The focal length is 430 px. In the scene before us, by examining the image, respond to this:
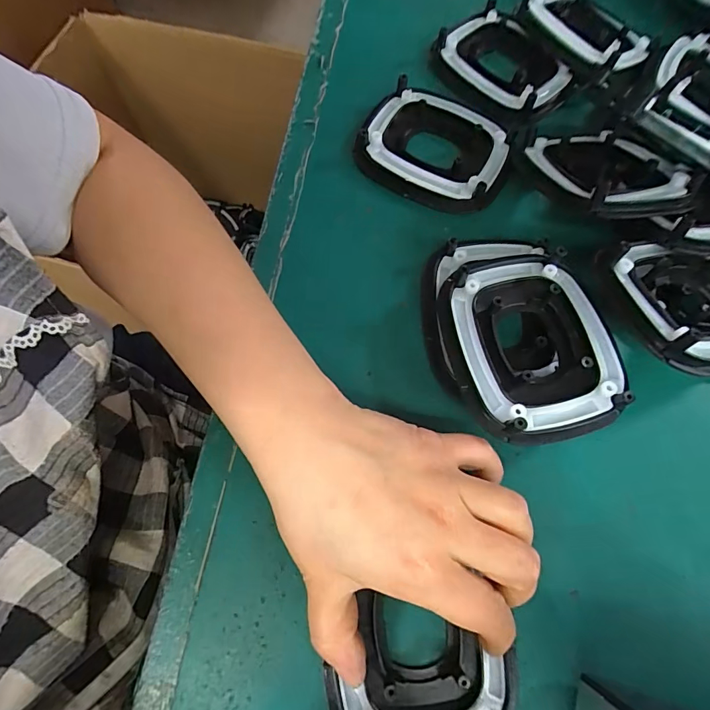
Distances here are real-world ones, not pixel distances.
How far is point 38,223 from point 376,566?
235 millimetres

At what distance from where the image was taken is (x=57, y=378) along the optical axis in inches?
8.58

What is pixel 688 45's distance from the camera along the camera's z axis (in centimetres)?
33.1

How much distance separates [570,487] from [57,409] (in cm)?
28.3

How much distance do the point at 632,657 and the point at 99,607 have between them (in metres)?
0.330

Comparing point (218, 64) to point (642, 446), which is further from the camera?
point (218, 64)

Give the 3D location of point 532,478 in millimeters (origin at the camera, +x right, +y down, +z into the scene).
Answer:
(101, 70, 242)

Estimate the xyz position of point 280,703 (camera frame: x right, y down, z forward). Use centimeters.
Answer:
(-3.6, 16.8, 20.6)

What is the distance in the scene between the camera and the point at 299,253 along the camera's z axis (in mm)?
289

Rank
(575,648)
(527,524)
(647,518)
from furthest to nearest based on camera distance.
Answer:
(647,518) → (575,648) → (527,524)

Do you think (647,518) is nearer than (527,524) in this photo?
No

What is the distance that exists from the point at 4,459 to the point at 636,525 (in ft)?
1.081

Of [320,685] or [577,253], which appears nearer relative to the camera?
[320,685]

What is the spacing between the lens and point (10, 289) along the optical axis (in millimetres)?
190

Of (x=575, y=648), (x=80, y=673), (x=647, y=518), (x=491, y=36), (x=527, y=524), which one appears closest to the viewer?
(x=527, y=524)

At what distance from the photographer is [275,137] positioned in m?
0.945

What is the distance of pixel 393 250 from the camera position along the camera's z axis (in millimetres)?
289

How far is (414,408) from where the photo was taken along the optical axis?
25.3 centimetres

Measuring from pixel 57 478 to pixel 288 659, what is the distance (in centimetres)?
15.3

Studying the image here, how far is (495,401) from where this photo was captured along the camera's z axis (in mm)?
229

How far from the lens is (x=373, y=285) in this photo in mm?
282

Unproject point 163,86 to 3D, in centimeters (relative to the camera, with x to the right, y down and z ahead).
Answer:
(-40.9, -57.3, 90.8)
